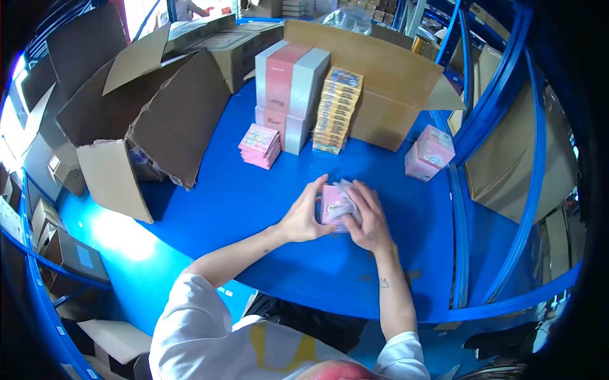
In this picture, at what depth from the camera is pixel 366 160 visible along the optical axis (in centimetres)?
57.6

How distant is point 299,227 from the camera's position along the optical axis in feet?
1.220

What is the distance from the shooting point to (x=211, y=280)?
32.2 centimetres

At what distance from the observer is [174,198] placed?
448 mm

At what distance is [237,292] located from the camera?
1.179m

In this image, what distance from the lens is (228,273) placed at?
34.2cm

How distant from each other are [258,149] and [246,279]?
0.995ft

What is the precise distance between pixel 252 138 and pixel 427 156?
1.580 feet

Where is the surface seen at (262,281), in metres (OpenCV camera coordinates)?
(-0.068, 0.213, 0.361)

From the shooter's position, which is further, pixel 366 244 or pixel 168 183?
pixel 168 183

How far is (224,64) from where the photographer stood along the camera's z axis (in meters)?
0.596

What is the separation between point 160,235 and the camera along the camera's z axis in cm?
40.1

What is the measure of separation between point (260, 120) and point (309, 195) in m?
0.243

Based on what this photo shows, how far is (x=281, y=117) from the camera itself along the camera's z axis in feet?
1.499

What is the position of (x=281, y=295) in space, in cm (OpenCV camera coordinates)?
(-2.7, 24.4, 35.6)

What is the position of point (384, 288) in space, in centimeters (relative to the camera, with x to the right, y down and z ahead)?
(18.3, 22.4, 31.9)

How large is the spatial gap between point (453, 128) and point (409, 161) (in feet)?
1.588

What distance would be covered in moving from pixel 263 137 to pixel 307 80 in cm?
18.5

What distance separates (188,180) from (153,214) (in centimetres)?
13.3
